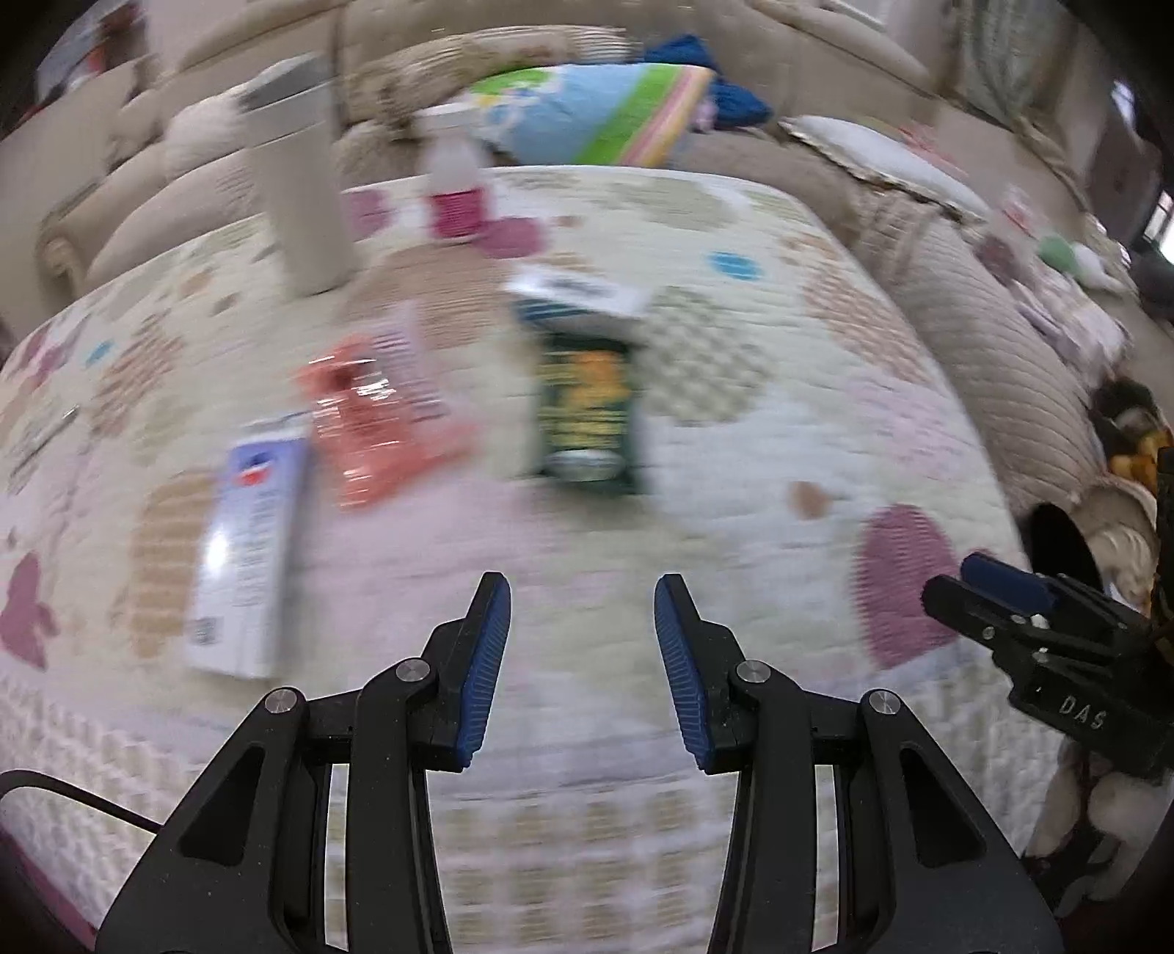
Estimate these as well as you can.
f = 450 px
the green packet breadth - 4.3 centimetres.
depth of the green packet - 21.6 centimetres.
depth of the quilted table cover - 21.4 centimetres.
